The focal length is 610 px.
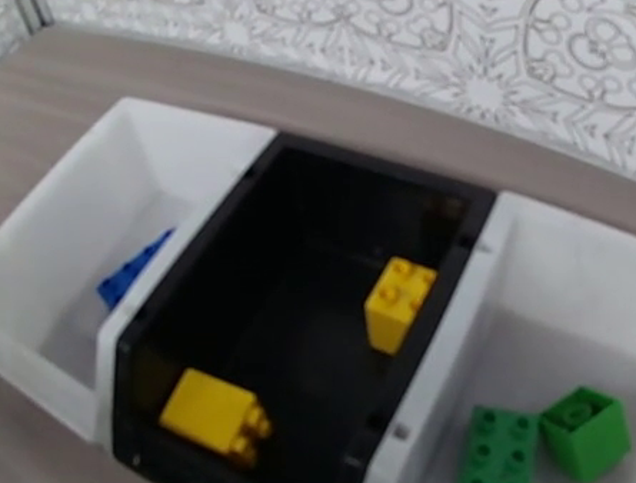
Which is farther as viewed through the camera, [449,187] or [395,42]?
[395,42]

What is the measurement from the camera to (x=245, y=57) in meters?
0.560

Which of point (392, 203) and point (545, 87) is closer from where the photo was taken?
point (392, 203)

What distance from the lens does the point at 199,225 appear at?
0.919 ft

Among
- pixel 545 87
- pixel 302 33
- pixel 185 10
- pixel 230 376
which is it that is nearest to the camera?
pixel 230 376

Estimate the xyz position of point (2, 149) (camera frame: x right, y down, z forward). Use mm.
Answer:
(-298, -92, 499)

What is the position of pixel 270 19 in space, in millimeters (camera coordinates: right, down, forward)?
(-43, -197, 502)

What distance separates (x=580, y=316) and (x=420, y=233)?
0.305 ft

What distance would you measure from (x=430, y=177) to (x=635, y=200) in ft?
0.569

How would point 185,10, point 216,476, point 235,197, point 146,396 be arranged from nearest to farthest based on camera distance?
point 216,476 → point 146,396 → point 235,197 → point 185,10

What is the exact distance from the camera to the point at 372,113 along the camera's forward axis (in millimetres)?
437

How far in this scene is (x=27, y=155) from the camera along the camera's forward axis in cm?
48.3

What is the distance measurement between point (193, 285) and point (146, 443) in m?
0.076

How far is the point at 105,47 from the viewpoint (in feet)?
1.916

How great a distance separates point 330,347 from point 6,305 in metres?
0.191

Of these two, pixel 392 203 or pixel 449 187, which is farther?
pixel 392 203

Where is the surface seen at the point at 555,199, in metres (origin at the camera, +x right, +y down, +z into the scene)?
(0.151, -0.029, 0.362)

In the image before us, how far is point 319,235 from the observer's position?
1.141 ft

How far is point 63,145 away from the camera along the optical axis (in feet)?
1.577

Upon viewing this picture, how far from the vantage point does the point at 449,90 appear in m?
0.449

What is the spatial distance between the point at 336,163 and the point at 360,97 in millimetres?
174

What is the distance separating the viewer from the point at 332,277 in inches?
13.46

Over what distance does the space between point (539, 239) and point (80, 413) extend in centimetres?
23.4
